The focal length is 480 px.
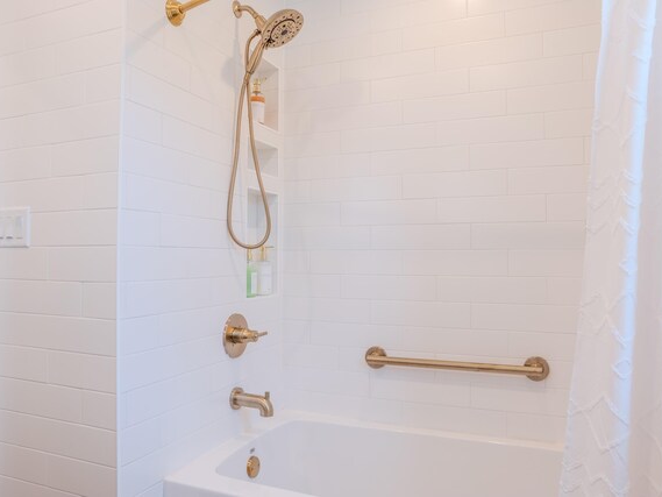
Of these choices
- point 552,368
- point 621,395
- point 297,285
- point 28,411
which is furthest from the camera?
point 297,285

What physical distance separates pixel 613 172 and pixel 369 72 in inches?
49.9

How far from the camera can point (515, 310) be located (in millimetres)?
1745

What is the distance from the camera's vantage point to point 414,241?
1871mm

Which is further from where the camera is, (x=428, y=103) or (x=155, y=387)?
(x=428, y=103)

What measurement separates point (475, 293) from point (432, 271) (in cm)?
18

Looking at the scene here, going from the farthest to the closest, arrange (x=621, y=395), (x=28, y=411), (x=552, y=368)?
(x=552, y=368)
(x=28, y=411)
(x=621, y=395)

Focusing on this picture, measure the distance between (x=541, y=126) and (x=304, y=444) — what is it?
1.51 meters

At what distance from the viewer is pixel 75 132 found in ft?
4.22

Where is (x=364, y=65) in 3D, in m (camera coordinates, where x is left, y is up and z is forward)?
(-0.14, 0.75, 1.96)

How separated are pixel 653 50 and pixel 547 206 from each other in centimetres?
86

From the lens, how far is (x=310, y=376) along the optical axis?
2.02 meters

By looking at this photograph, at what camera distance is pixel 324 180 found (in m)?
2.01

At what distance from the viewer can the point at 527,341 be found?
5.68 feet

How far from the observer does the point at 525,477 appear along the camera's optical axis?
5.49 feet

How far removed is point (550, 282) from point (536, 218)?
0.23 m

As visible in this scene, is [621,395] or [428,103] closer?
[621,395]

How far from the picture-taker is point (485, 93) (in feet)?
5.89

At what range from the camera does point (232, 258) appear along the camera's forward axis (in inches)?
66.8

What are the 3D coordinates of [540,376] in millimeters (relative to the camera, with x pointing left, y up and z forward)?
(-735, -450, 1688)

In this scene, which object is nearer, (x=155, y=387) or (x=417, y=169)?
(x=155, y=387)

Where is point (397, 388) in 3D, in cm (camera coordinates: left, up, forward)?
(-26, -55, 189)

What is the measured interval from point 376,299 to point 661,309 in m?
1.16
